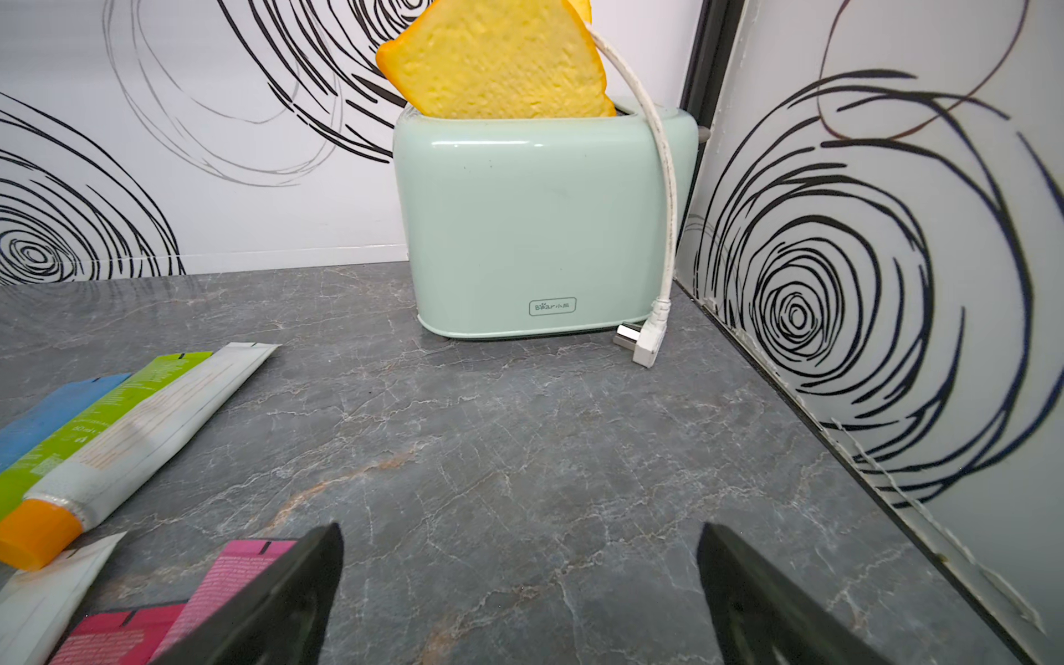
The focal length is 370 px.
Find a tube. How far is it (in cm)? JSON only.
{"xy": [97, 479], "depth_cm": 20.2}
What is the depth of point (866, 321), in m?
0.278
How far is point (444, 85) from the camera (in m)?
0.232
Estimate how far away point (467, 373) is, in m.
0.304
